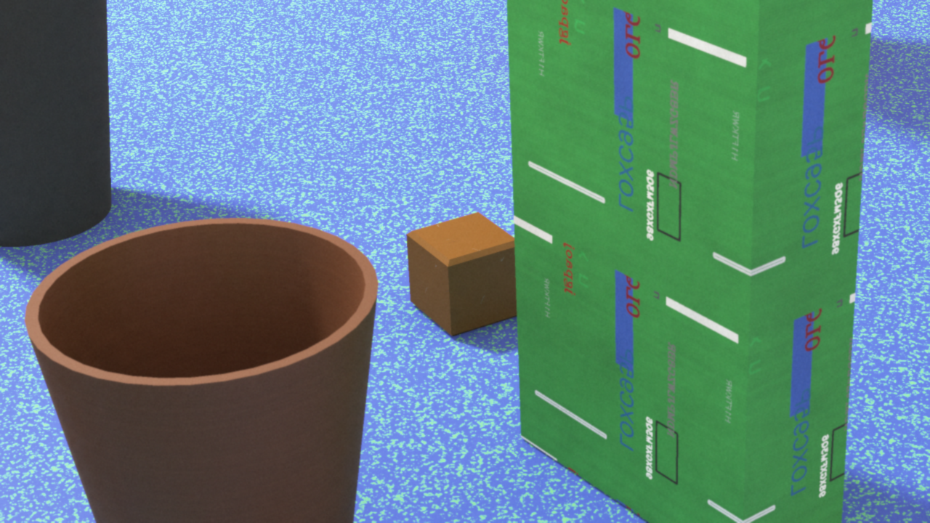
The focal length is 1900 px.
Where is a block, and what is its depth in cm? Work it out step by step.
Location: (463, 273)
Endpoints: (459, 217), (466, 332)
Apparent size = sqrt((466 - 459)^2 + (332 - 217)^2) = 115 px
True size ≈ 3.6 cm
Depth = focal length * true size / apparent size = 1900 * 3.6 / 115 = 59.5 cm
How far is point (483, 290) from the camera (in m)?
0.565
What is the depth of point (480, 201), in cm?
65.1
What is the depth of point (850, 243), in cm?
43.3
